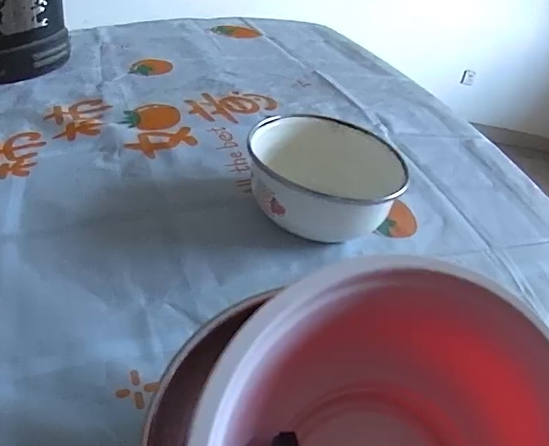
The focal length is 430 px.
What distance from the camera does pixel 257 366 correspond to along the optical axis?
3.52 inches

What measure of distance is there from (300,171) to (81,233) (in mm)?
160

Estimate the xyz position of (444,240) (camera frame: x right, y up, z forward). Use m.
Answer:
(0.128, -0.008, 0.310)

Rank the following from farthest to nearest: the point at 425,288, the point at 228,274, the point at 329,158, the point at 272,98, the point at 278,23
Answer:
the point at 278,23 > the point at 272,98 > the point at 329,158 > the point at 228,274 > the point at 425,288

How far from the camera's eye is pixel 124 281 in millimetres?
231

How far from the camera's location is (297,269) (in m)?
0.258

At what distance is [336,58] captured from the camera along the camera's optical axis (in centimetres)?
62.4

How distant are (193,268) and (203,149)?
13.6 centimetres

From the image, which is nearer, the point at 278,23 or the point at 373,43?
the point at 278,23

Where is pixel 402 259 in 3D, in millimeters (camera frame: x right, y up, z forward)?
(34, -9, 112)

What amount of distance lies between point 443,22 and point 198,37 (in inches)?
77.30

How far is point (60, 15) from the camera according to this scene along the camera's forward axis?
0.471 meters

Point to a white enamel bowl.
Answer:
[328, 179]

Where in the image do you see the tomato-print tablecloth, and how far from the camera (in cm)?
[8,281], 21.9 cm

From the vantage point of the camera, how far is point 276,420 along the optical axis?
0.111 meters

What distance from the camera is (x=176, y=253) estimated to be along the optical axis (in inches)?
9.97

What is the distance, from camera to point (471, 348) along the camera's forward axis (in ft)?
0.386

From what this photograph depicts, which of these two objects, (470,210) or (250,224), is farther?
(470,210)

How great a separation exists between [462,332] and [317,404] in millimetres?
50
